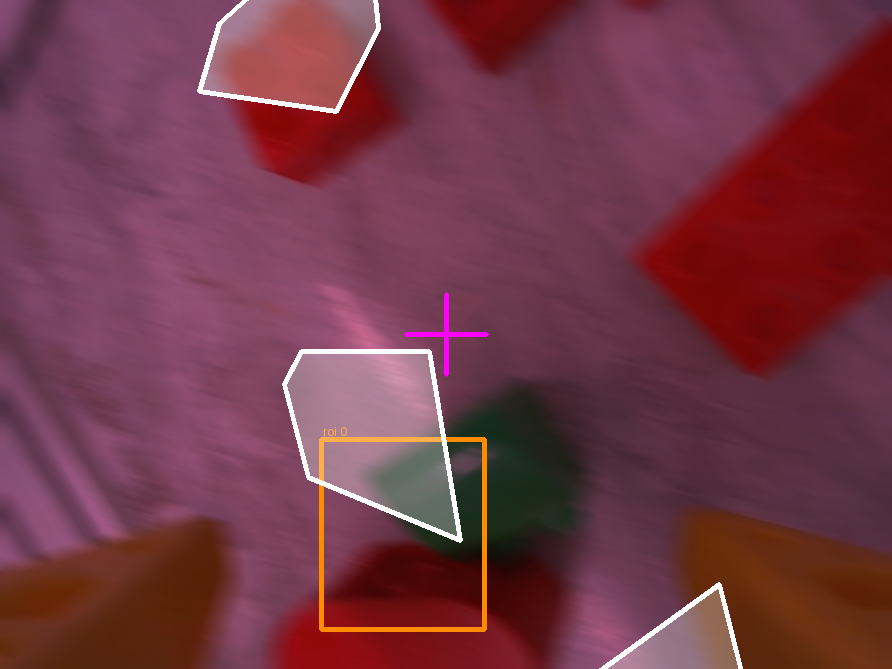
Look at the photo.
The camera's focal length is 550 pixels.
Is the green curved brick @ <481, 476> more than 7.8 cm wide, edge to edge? no
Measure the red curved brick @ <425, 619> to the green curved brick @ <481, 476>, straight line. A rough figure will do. I get 3 cm.
